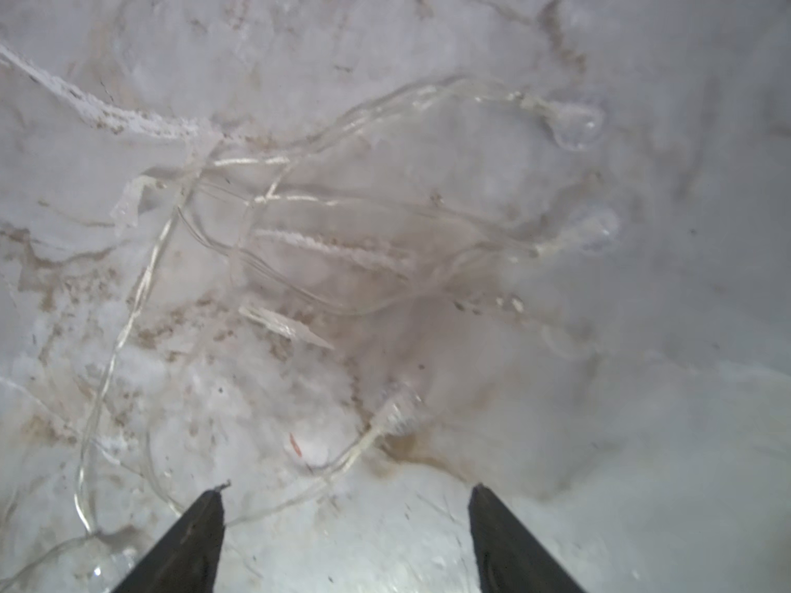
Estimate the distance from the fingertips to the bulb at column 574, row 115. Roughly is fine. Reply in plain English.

That's about 0.14m.

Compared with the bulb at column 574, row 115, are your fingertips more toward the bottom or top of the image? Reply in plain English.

The fingertips are nearer the bottom of the image than the bulb at column 574, row 115.

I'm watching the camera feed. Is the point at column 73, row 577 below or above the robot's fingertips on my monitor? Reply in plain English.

The point at column 73, row 577 appears below the robot's fingertips in the frame.

